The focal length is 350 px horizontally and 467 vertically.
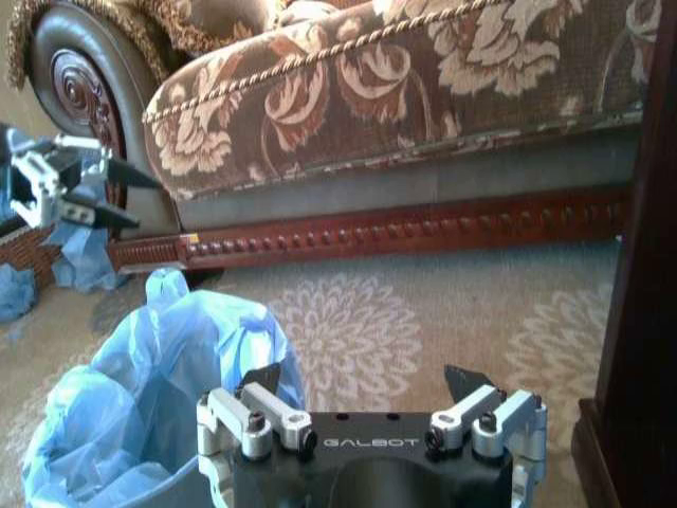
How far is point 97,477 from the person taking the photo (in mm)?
294

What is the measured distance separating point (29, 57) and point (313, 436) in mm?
1076

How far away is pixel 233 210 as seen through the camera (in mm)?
867

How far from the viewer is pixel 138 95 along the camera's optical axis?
2.666 feet

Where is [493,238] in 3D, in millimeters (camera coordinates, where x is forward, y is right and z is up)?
(742, 327, 36)

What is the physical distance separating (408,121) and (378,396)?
37.9 centimetres

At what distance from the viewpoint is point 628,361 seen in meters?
0.394

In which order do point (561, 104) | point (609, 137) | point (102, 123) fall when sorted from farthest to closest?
point (102, 123), point (609, 137), point (561, 104)

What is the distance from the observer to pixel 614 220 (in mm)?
680

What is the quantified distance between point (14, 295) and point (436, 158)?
1.360 m

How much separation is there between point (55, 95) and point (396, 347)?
939 mm

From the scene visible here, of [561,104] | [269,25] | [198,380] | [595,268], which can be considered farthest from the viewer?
[269,25]

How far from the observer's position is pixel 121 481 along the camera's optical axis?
29.1 centimetres

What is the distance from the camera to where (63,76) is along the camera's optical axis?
82.0 centimetres

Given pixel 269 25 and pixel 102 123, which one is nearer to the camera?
pixel 102 123

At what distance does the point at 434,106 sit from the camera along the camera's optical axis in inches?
23.55

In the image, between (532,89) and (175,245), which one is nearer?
(532,89)

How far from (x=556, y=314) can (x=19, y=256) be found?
1653mm

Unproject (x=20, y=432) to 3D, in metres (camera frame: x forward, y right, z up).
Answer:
(0.744, -0.698, -0.278)

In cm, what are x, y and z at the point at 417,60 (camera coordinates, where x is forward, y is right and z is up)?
(58.9, 12.9, 25.8)

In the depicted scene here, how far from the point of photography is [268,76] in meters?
0.663

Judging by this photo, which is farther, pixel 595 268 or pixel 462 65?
pixel 595 268

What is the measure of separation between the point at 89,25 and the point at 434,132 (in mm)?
793
